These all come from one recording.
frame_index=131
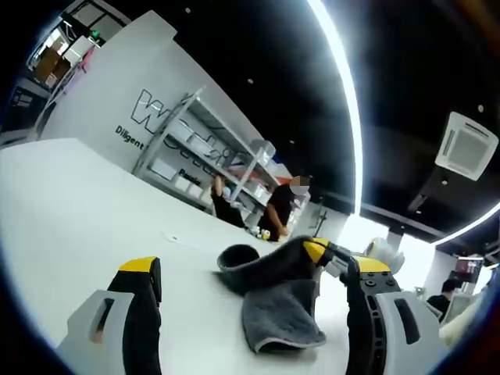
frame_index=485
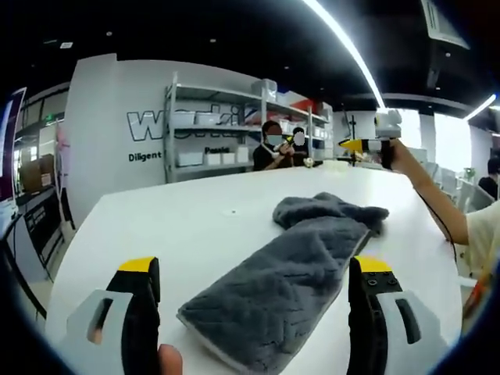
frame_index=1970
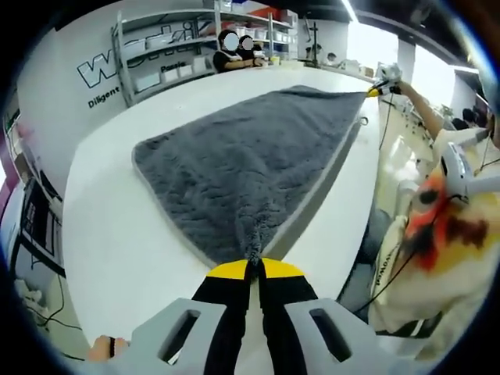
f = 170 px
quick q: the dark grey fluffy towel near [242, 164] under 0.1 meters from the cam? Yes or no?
no
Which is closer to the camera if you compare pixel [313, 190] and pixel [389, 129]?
pixel [313, 190]
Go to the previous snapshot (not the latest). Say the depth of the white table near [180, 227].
about 0.37 meters
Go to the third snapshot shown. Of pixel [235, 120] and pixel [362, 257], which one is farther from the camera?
pixel [362, 257]
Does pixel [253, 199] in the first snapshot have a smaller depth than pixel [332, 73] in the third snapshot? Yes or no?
no
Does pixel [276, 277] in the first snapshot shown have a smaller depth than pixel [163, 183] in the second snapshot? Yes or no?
yes
